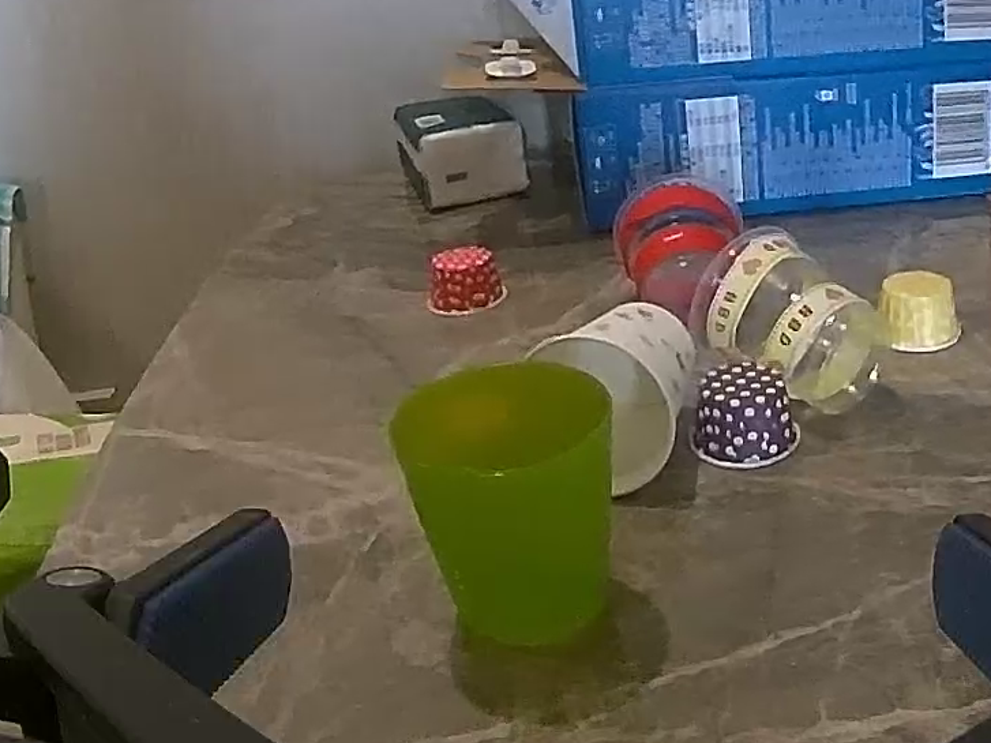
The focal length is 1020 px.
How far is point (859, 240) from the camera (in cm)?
66.0
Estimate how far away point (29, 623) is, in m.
0.08
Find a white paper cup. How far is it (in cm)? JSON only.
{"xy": [637, 351], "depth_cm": 40.5}
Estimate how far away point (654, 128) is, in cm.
69.0
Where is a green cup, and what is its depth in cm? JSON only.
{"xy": [524, 419], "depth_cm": 35.3}
